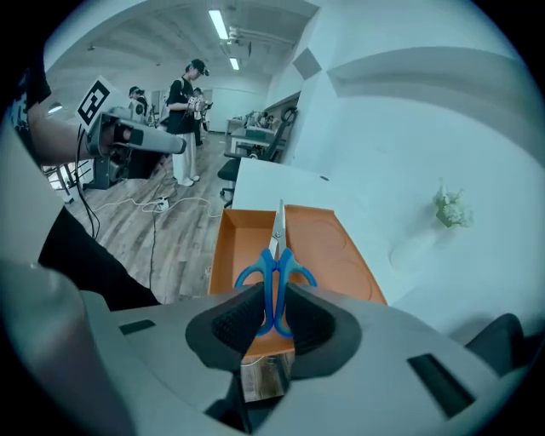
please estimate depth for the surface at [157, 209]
127.6 centimeters from the camera.
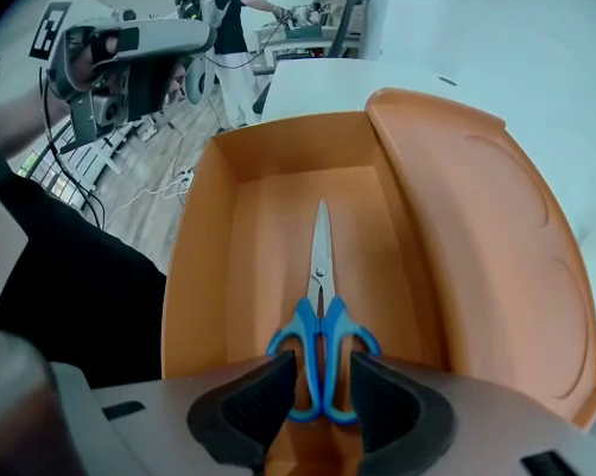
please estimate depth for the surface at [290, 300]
13.4 centimeters from the camera.
